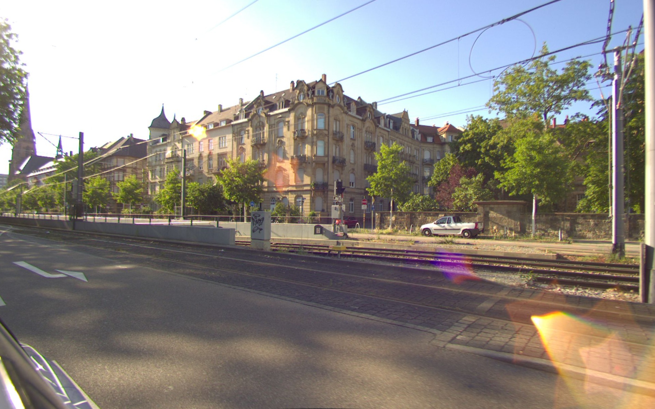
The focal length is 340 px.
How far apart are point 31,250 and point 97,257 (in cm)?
453

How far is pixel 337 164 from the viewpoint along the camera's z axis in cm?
4713

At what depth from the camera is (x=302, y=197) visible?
39.5m

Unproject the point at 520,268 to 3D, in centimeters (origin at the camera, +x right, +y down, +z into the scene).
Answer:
(631, 200, 1084)

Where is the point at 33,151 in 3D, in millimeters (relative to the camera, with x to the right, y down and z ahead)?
(-19184, -3359, 22590)

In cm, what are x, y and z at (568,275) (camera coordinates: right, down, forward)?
(666, 189, 921)

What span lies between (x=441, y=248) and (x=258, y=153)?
42.2m

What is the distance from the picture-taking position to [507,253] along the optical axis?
44.7ft

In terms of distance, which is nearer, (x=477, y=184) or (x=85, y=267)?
(x=85, y=267)

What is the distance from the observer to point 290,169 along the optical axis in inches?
1905

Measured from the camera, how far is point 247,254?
11.5m

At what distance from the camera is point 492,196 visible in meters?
28.4

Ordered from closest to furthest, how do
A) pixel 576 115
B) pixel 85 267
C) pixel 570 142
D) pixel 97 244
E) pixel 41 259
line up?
pixel 85 267, pixel 41 259, pixel 97 244, pixel 570 142, pixel 576 115

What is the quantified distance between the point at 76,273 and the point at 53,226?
2559 centimetres

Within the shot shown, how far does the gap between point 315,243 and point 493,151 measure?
74.6ft

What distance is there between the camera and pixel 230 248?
1234cm

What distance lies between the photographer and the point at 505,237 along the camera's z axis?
22.7m

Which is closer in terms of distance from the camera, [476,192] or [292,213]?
[476,192]

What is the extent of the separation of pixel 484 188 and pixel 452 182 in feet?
9.27

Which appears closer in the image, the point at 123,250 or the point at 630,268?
the point at 630,268

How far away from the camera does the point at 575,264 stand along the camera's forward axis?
1156 cm

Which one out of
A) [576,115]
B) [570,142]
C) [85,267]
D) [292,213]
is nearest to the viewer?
[85,267]

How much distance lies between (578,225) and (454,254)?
49.6ft
